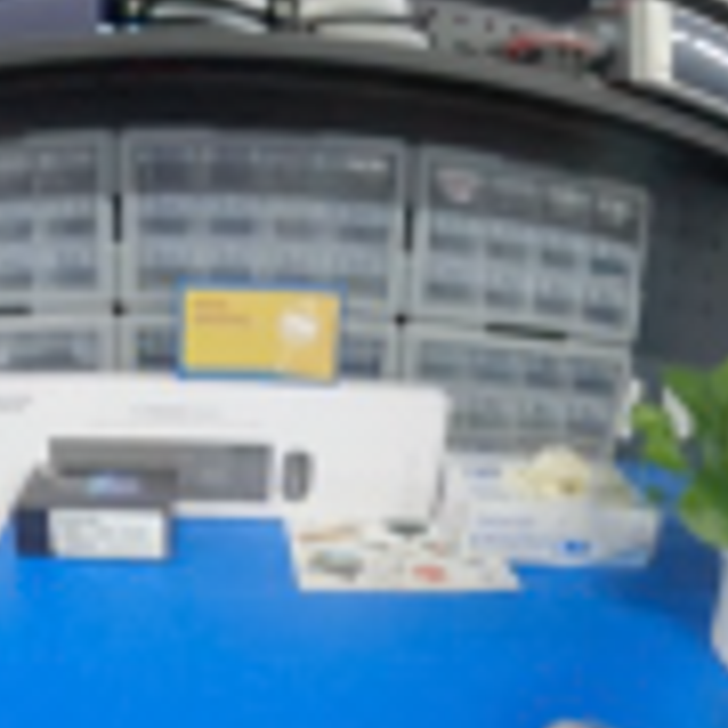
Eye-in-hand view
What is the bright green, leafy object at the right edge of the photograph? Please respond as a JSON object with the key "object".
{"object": "plant"}
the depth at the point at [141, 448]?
665 millimeters
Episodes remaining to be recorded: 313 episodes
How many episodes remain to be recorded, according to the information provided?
313 episodes
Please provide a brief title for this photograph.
Boxes on a blue work surface
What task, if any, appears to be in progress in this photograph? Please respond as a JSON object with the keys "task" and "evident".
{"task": null, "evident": false}
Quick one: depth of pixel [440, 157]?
709 millimeters
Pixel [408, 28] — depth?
632 millimeters
